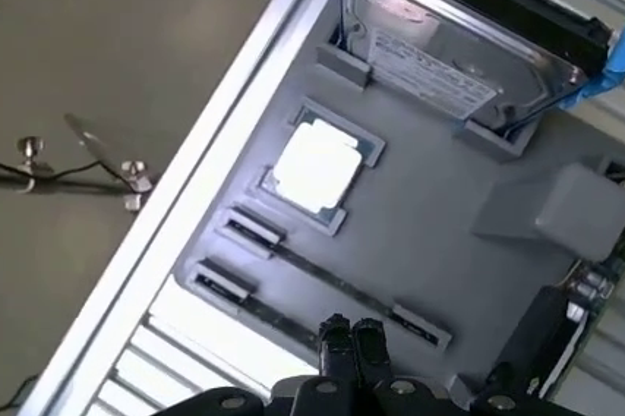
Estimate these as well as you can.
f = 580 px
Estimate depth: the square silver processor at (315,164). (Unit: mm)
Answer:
334 millimeters
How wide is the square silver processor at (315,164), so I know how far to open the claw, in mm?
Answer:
42 millimeters
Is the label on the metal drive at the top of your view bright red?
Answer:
No, the label on the drive is whitish or silvery, not red.
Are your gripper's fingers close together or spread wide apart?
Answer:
Your gripper's fingers are close together.
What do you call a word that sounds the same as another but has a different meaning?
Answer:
A homophone
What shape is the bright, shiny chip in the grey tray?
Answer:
Roughly square, with notched edges
